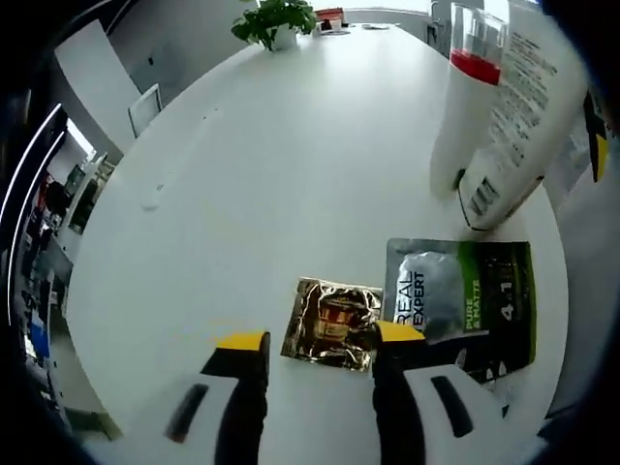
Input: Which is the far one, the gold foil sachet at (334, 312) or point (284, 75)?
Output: Point (284, 75)
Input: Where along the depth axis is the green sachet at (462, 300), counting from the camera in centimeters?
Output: 11.7 centimetres
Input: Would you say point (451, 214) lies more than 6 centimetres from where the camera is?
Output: Yes
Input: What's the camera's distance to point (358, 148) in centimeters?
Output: 20.8 centimetres
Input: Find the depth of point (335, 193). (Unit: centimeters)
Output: 18.7 centimetres
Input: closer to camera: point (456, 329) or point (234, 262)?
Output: Point (456, 329)
